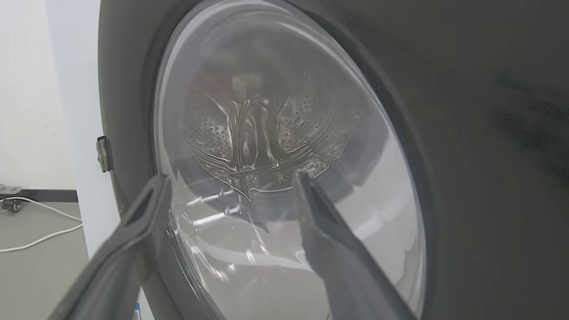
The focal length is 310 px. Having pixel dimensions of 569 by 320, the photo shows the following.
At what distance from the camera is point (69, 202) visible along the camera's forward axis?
1002mm

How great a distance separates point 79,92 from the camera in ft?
1.195

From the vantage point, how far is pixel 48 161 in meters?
0.942

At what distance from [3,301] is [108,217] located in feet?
1.601

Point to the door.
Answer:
[500,135]

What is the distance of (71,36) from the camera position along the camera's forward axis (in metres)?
0.341

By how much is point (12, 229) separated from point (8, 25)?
0.613m

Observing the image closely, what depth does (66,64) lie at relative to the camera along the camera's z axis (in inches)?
13.79

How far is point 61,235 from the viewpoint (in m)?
0.848

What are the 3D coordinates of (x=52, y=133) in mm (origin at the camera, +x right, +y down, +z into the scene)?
(-753, -87, 908)

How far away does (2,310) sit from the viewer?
1.972 feet

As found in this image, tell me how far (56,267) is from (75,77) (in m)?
0.643

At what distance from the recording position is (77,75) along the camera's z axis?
0.357 meters

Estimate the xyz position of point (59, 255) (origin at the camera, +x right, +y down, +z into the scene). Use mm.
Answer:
(-624, 268, 773)
